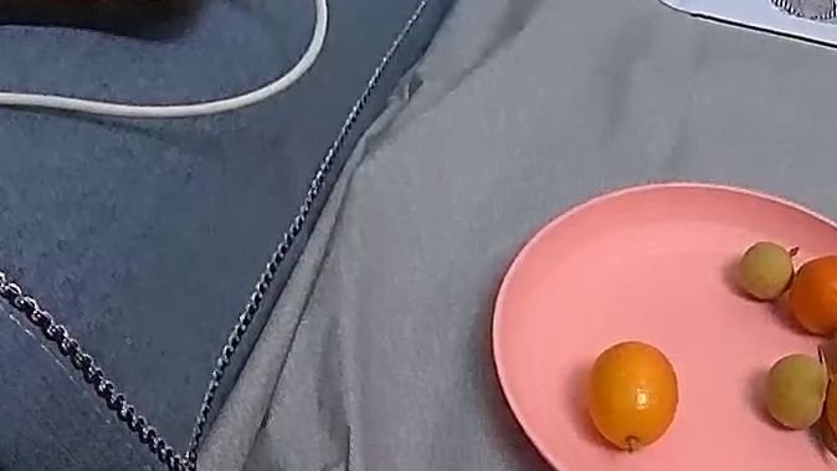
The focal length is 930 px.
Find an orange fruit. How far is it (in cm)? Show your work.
Location: (632, 382)
Edges: (632, 342), (632, 450)
Span in pixels = 450 - 342 = 108 px
Real span ≈ 4.1 cm
Depth = focal length · real span / span in pixels = 930 · 4.1 / 108 = 35.3 cm
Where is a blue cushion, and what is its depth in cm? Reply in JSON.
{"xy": [66, 287], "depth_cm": 24.3}
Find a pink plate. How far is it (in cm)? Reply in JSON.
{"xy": [640, 265], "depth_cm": 42.0}
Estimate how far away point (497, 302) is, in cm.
37.1
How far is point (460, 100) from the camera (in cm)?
48.5
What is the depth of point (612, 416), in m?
0.344
